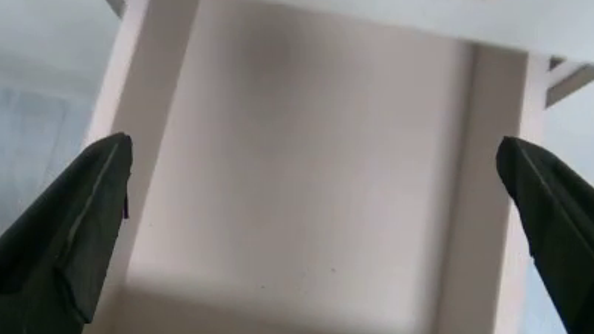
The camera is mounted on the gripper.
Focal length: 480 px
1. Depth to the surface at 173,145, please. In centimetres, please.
about 51.2 cm
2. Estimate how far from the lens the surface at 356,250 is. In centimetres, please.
about 50.8 cm
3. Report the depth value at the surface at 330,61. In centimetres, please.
about 55.2 cm
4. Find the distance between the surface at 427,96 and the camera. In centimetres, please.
about 54.9 cm
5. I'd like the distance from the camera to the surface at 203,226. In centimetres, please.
about 50.5 cm
